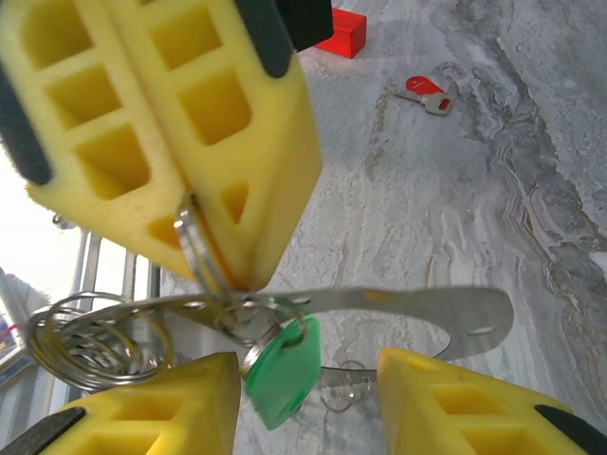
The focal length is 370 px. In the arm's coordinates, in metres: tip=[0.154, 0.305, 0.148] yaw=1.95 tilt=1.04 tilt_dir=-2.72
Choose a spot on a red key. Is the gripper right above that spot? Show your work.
Red key: at (422, 90)
Where the gripper would land: (326, 427)
Gap right in the image ~ 0.099 m
Gap up in the image ~ 0.264 m
Image right, in the arm's axes = (cos(yaw), sin(yaw)) = (cos(1.95), sin(1.95)) = (-0.370, 0.929)
Image up, in the arm's axes = (-sin(yaw), cos(yaw)) = (-0.929, -0.370)
Move = gap right * image right + gap up * image up = 0.099 * (-0.370, 0.929) + 0.264 * (-0.929, -0.370) = (-0.282, -0.006) m
Target = tip + move = (0.154, 0.305) + (-0.282, -0.006) = (-0.128, 0.299) m
Length of the move = sqrt((-0.282)**2 + (-0.006)**2) = 0.282 m
Lined up (within 0.02 m)? 0.282 >= 0.02, so no
